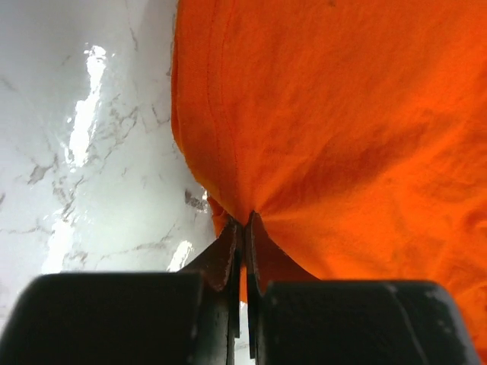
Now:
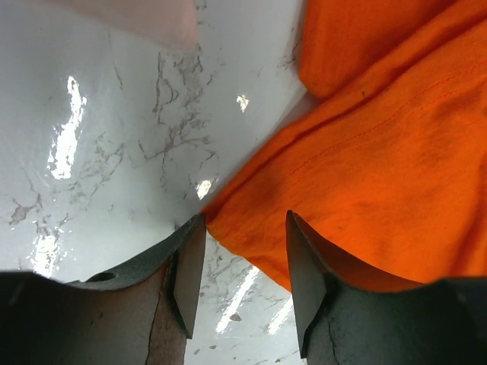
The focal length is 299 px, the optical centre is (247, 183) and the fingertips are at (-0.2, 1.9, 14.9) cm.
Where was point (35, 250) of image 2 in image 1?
[52, 211]
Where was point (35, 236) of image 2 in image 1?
[52, 197]
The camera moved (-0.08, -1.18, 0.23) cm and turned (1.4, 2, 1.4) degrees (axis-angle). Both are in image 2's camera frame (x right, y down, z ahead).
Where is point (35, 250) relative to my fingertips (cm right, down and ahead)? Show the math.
Same point in image 1: (52, 211)
Lens distortion: small
Corrected for the turn = (52, 211) rotated by (-1.4, -2, -1.4) degrees = (37, 224)
Parallax in y = 224 − 250 = -26 px
Pixels from centre = 224 − 183 = 41 px
Depth = (focal length × move down − pixels from centre × move ahead) ÷ parallax = (299 × (-1.18) − 41 × 0.23) ÷ (-26) = (-352.82 − 9.43) ÷ (-26) = -362.25 ÷ (-26) = 13.9 cm
Right of the camera ≈ -10.0 cm
Down from the camera ≈ 3.2 cm
From the fingertips = (right, down, depth) − fingertips = (-10.0, 3.2, 13.9) − (-0.2, 1.9, 14.9) = (-9.8, 1.3, -1.0) cm
Between the fingers? no
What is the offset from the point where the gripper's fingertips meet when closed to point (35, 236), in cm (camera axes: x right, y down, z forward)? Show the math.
Same point in image 1: (52, 197)
Lens distortion: small
Corrected for the turn = (52, 197) rotated by (-1.4, -2, -1.4) degrees = (37, 210)
Parallax in y = 210 − 236 = -26 px
Pixels from centre = 210 − 183 = 27 px
Depth = (focal length × move down − pixels from centre × move ahead) ÷ parallax = (299 × (-1.18) − 27 × 0.23) ÷ (-26) = (-352.82 − 6.21) ÷ (-26) = -359.03 ÷ (-26) = 13.8 cm
Right of the camera = (x − centre x) × depth ÷ focal length = (35 − 247) × 13.8 ÷ 299 = -9.8 cm
Down from the camera = (y − centre y) × depth ÷ focal length = (236 − 183) × 13.8 ÷ 299 = 2.4 cm
From the fingertips = (right, down, depth) − fingertips = (-9.8, 2.4, 13.8) − (-0.2, 1.9, 14.9) = (-9.6, 0.5, -1.1) cm
Between the fingers? no
